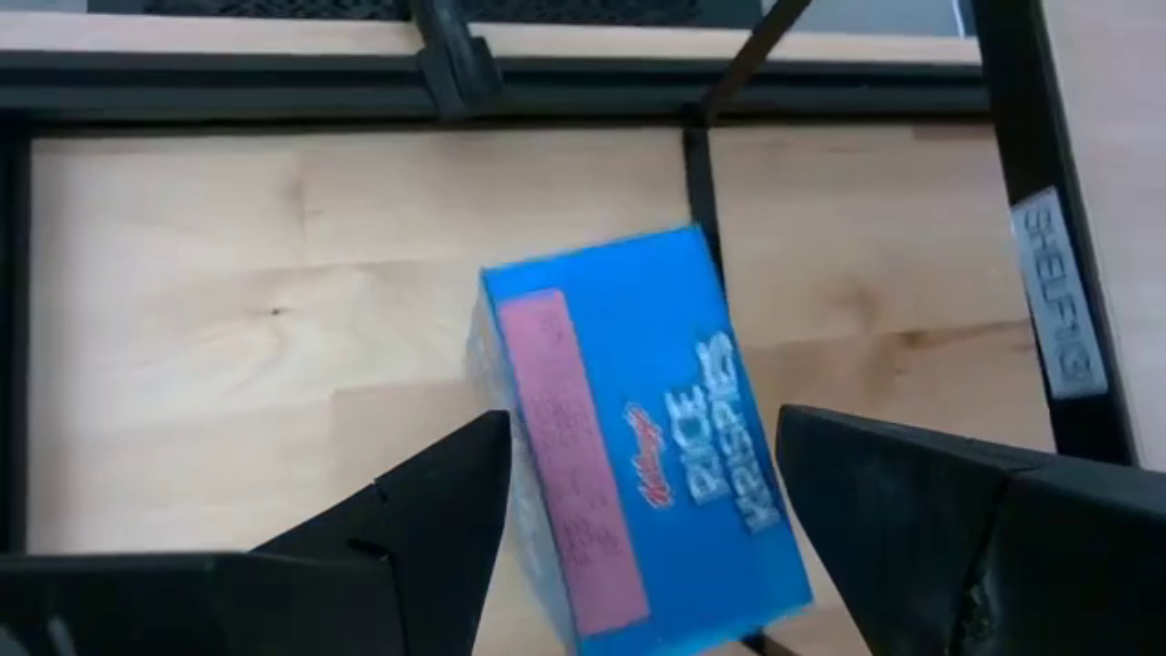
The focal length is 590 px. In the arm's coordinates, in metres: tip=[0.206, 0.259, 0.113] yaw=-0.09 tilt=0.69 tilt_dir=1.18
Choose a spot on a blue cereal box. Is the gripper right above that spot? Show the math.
Blue cereal box: pixel (665, 571)
Where the gripper would land: (642, 436)
Gap right in the image ≈ 0.000 m
Gap up in the image ≈ -0.023 m
Image right, in the arm's axes = (cos(yaw), sin(yaw)) = (cos(-0.09), sin(-0.09)) = (0.996, -0.090)
Image up, in the arm's axes = (-sin(yaw), cos(yaw)) = (0.090, 0.996)
Move = gap right * image right + gap up * image up = 0.000 * (0.996, -0.090) + (-0.023) * (0.090, 0.996) = (-0.002, -0.023) m
New position = tip + move = (0.206, 0.259) + (-0.002, -0.023) = (0.204, 0.236) m
Distance to move = sqrt((-0.002)^2 + (-0.023)^2) = 0.023 m
Lined up (within 0.02 m)? 0.023 >= 0.02, so no
